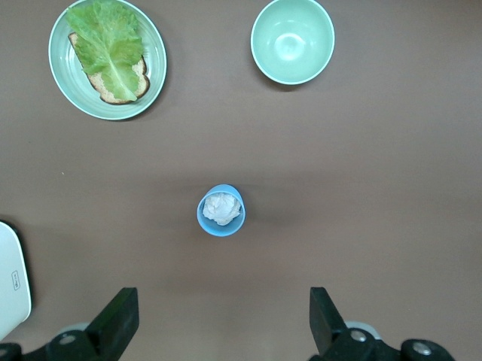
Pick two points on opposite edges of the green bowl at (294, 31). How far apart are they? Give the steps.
Real span ≈ 13.7 cm
Edge pixels: (251, 42), (334, 42)
Span in the image = 334 - 251 = 83 px
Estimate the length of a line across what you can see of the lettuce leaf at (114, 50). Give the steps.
Real span ≈ 11.2 cm
Edge pixels: (79, 60), (141, 43)
Span in the image = √((141 - 79)² + (60 - 43)²) = 64 px
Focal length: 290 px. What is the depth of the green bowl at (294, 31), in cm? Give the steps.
Depth = focal length × real span / span in the image = 290 × 13.7 / 83 = 47.9 cm
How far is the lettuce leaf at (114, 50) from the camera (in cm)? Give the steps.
Depth = focal length × real span / span in the image = 290 × 11.2 / 64 = 50.8 cm
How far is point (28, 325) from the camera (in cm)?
63.8
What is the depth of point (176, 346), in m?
0.654
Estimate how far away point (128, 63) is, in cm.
49.7
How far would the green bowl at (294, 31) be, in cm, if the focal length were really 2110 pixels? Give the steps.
Depth = focal length × real span / span in the image = 2110 × 13.7 / 83 = 348.3 cm
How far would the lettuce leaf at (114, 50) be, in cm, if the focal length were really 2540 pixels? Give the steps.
Depth = focal length × real span / span in the image = 2540 × 11.2 / 64 = 444.5 cm
